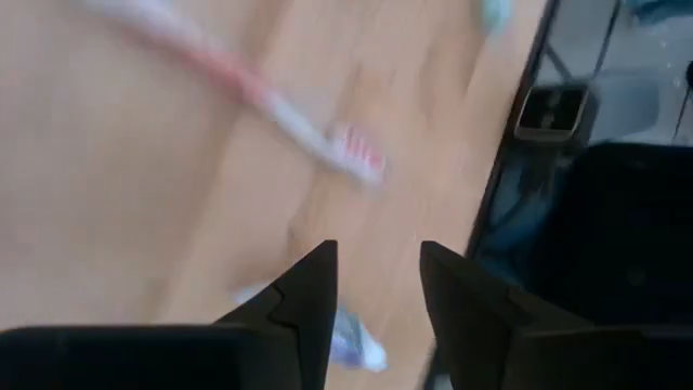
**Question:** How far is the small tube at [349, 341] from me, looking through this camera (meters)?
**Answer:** 0.191

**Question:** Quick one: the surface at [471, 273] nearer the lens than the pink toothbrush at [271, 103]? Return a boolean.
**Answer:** True

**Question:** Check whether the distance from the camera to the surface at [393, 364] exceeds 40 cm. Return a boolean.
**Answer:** False

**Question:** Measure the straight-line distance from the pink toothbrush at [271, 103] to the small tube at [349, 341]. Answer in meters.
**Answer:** 0.131

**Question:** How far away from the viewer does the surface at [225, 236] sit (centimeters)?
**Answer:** 16.6

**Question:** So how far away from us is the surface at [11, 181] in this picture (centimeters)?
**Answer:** 12.1

